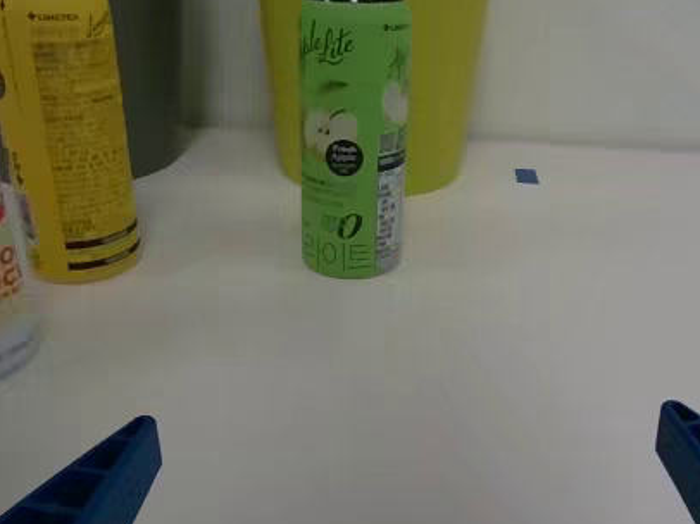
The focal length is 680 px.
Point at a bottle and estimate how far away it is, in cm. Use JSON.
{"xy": [356, 42], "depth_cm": 35.2}
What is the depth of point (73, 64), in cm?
34.5
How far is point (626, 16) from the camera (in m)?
0.651
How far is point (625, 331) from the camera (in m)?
0.379
